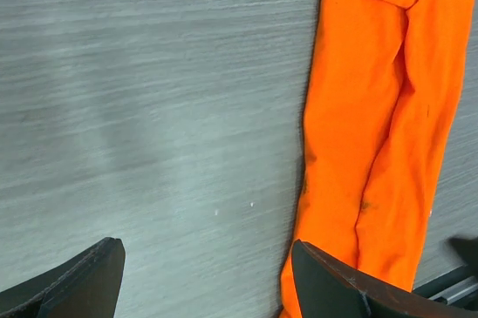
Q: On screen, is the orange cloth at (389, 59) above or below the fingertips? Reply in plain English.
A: In the image, the orange cloth at (389, 59) is above the fingertips.
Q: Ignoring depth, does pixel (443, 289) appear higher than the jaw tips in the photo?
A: No.
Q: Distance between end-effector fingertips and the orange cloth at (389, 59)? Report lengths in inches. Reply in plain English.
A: Approximately 10.9 inches.
